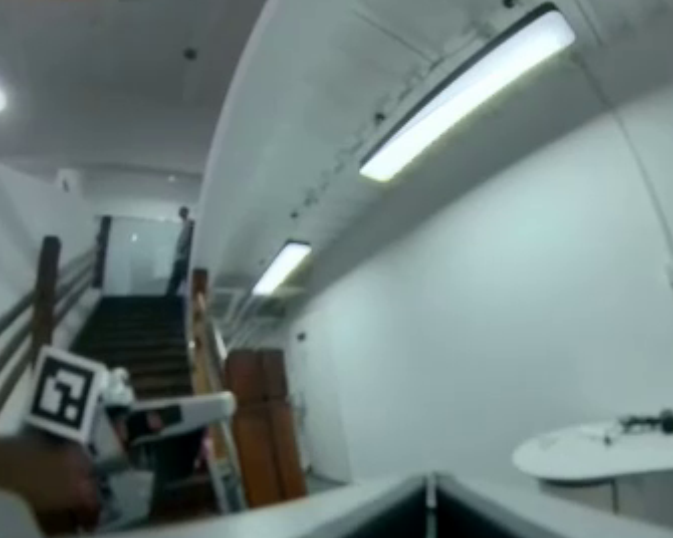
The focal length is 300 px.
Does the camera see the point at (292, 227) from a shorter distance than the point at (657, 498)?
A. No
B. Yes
A.
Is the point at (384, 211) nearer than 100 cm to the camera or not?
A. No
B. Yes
A.
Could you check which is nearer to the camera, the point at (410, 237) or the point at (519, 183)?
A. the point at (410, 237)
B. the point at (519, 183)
B.
